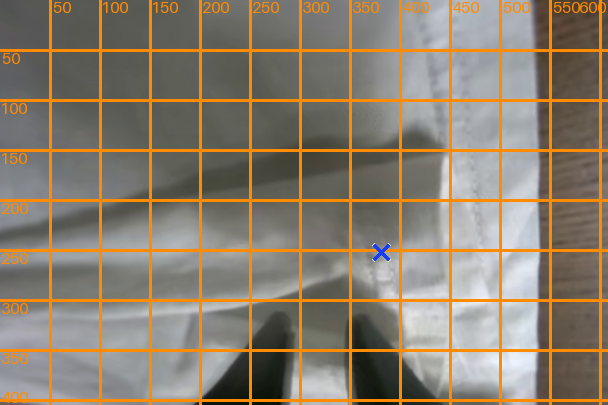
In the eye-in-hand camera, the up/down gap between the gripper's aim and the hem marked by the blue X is 1 centimeter up.
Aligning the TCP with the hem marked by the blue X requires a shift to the right.
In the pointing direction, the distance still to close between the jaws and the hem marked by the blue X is 2 centimeters.
